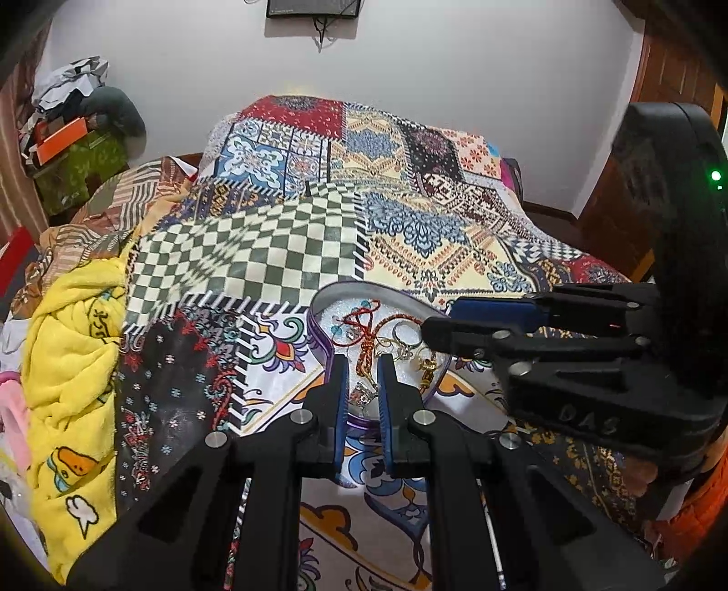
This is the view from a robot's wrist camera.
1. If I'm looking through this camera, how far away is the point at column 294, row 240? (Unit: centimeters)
about 22.2 cm
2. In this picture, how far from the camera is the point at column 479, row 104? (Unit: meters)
about 1.168 m
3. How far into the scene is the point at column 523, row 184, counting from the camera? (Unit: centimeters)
about 159.1 cm
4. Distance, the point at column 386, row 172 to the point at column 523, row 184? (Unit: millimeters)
about 1563 mm
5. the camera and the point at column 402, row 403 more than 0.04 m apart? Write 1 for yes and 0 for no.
1
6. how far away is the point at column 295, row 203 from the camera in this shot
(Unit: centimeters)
about 26.8 cm
